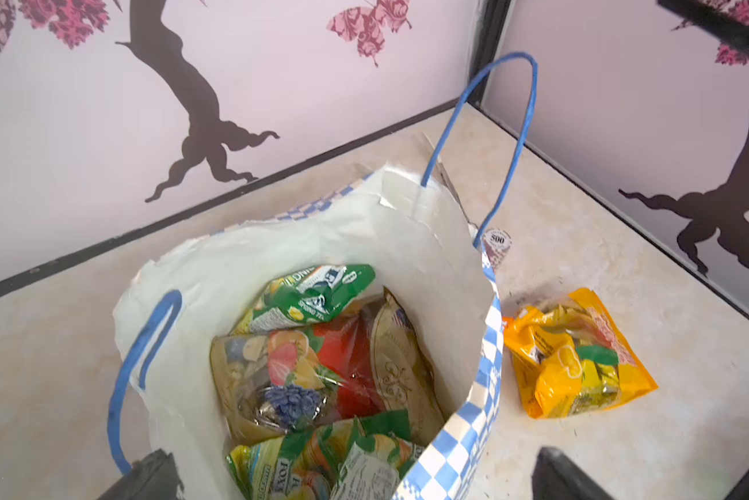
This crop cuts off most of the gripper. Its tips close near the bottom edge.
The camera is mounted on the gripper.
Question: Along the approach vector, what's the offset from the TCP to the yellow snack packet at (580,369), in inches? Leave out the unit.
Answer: 10.6

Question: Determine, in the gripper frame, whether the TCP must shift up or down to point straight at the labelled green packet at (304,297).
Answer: down

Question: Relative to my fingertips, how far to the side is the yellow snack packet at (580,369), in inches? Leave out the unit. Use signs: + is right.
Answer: 10.2

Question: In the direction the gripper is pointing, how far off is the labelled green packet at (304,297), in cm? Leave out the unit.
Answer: 27.7

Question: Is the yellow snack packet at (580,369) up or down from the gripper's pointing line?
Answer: down

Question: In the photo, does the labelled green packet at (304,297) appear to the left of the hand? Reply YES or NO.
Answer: YES

